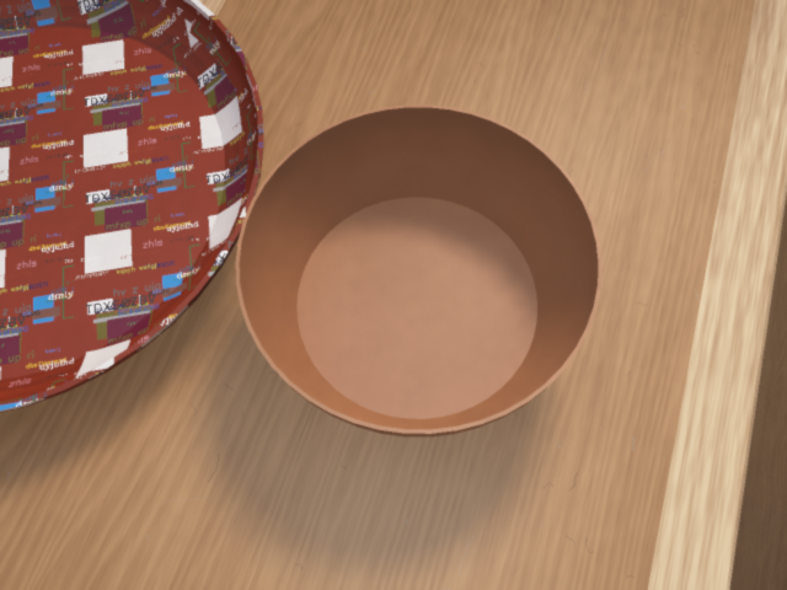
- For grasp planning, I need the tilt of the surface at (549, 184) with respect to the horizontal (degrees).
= 78
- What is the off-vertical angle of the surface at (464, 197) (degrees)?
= 28
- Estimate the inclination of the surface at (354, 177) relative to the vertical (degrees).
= 23
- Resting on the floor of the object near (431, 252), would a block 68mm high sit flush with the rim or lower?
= No
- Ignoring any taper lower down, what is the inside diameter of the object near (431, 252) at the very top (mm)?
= 139
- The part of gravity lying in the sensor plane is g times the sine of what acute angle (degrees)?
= 23
